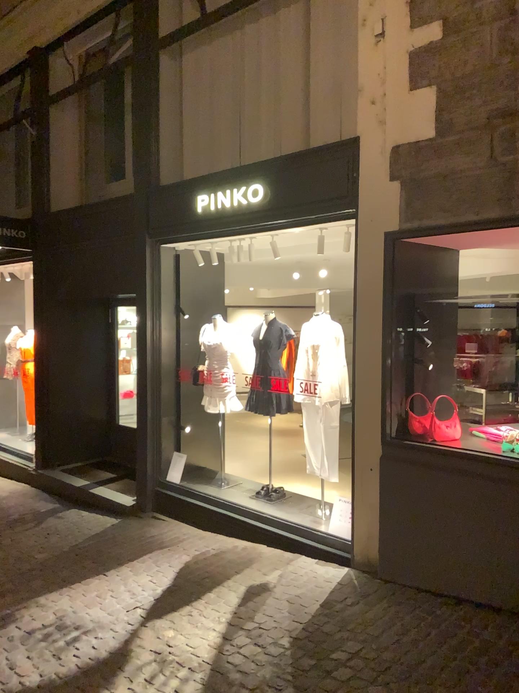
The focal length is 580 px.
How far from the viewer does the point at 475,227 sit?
11.7 feet

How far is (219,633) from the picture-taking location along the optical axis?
11.0ft

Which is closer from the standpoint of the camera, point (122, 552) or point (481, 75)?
point (481, 75)

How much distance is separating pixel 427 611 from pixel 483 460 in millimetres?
955

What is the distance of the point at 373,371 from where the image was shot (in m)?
3.99

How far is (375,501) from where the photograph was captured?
13.2ft

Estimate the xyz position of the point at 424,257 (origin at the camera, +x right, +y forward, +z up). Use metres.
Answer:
(1.25, 4.34, 0.61)

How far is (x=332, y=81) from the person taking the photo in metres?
4.23

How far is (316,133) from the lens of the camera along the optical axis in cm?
435

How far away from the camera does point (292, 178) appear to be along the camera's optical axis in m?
4.51

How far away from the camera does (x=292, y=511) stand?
4.96 metres

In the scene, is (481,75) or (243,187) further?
(243,187)

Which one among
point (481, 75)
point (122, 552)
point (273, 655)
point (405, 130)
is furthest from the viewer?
point (122, 552)

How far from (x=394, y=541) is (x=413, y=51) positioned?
3.23 m

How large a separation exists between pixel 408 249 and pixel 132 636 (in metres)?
3.12

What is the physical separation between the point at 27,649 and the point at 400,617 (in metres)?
2.17

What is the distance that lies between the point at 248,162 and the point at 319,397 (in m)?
2.04

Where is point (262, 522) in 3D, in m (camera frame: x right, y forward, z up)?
(0.03, 4.94, -1.57)

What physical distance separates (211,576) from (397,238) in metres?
2.72

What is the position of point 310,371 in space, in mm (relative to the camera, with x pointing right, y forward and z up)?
(431, 4742, -262)

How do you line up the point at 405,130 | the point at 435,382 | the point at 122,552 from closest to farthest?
1. the point at 405,130
2. the point at 435,382
3. the point at 122,552

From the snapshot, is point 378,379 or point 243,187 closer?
point 378,379

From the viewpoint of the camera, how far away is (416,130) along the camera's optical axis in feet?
12.3
